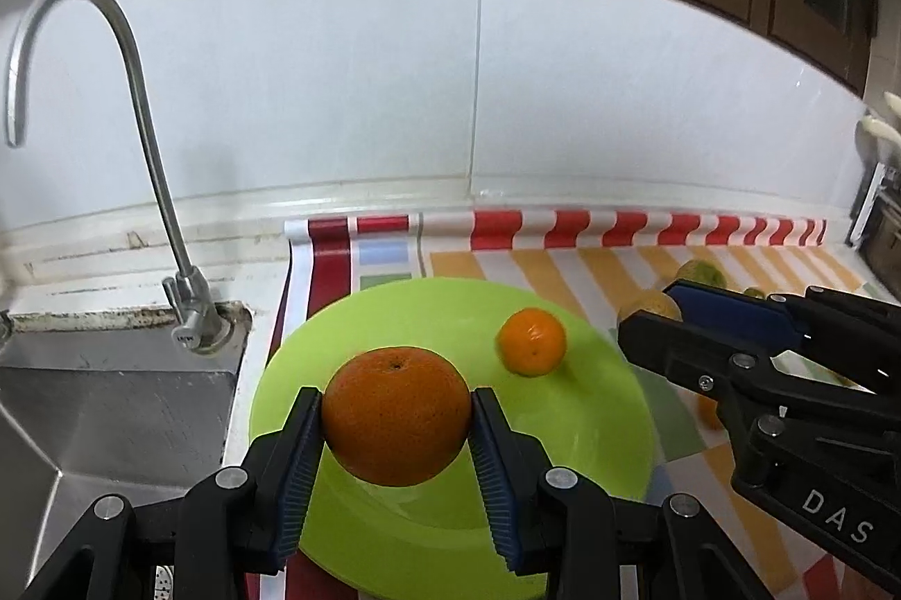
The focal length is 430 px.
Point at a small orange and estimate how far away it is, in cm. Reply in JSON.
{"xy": [529, 341], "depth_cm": 23.3}
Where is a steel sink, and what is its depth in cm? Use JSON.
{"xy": [55, 442], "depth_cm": 32.9}
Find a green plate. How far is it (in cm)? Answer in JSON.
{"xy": [594, 442], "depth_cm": 20.2}
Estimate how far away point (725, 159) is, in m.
0.345
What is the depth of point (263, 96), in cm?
29.1
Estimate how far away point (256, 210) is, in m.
0.345
